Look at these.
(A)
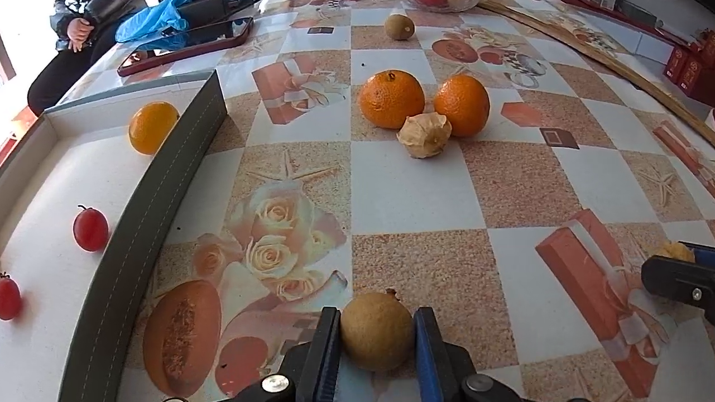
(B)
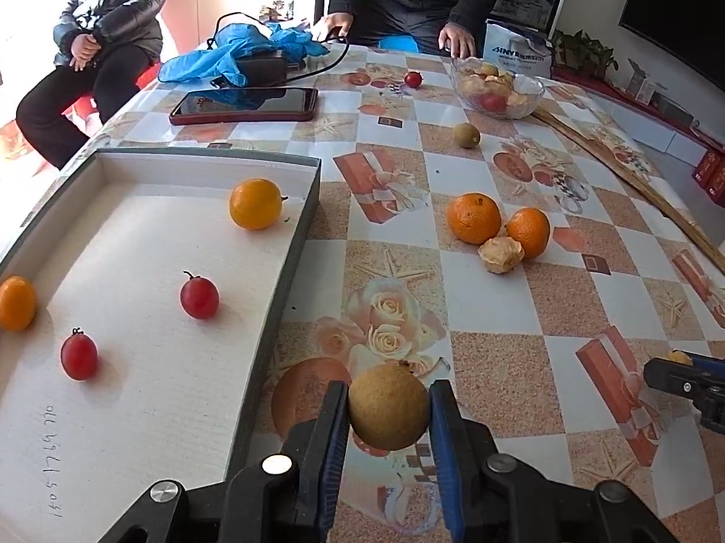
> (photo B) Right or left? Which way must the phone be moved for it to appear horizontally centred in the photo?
right
